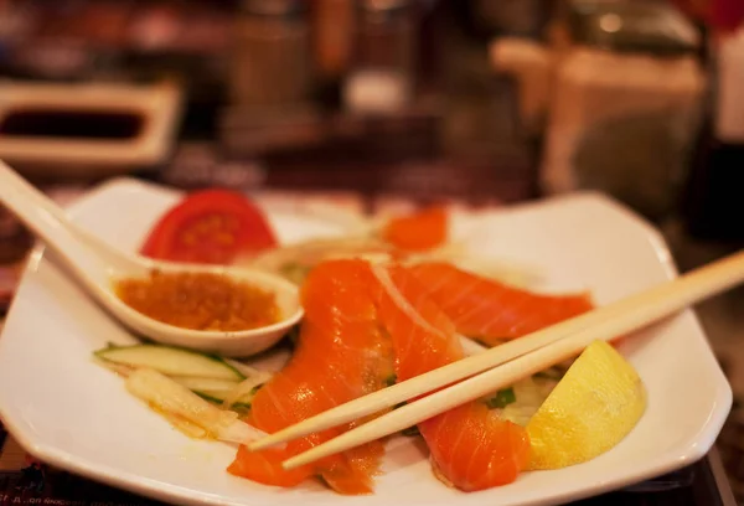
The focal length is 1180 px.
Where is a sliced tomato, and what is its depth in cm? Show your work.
Location: (210, 230)
Endpoints: (145, 241), (267, 221)
Span in pixels = √((267 − 145)² + (241 − 221)²) = 124 px
Real span ≈ 4.5 cm
Distance = focal length × real span ÷ span in pixels = 1180 × 4.5 ÷ 124 = 42.8 cm
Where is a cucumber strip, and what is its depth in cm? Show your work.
Location: (171, 361)
Endpoints: (96, 351), (242, 373)
Span in pixels = √((242 − 96)² + (373 − 351)²) = 148 px
Real span ≈ 4.6 cm
Distance = focal length × real span ÷ span in pixels = 1180 × 4.6 ÷ 148 = 36.7 cm
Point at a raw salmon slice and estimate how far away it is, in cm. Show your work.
Location: (325, 382)
Endpoints: (295, 484), (357, 261)
Span in pixels = √((357 − 295)² + (484 − 261)²) = 231 px
Real span ≈ 7.0 cm
Distance = focal length × real span ÷ span in pixels = 1180 × 7.0 ÷ 231 = 35.8 cm
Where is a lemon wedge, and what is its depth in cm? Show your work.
Location: (587, 409)
Endpoints: (535, 469), (628, 362)
Span in pixels = √((628 − 535)² + (469 − 362)²) = 142 px
Real span ≈ 4.1 cm
Distance = focal length × real span ÷ span in pixels = 1180 × 4.1 ÷ 142 = 34.1 cm
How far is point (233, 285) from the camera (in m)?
0.391
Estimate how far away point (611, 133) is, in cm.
50.8
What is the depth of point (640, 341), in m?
0.389
